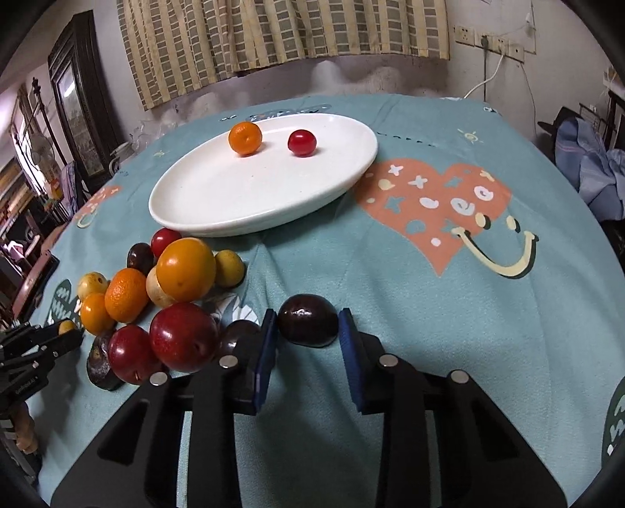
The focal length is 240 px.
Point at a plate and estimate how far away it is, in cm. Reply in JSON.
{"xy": [213, 193], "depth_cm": 24.9}
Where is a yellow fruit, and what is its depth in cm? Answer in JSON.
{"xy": [231, 269], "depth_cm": 15.4}
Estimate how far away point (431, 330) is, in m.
0.115
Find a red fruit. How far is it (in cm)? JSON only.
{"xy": [183, 334], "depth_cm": 10.8}
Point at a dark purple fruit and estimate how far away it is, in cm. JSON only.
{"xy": [307, 318], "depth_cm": 11.6}
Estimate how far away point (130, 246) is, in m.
0.222
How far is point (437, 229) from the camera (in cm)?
15.5
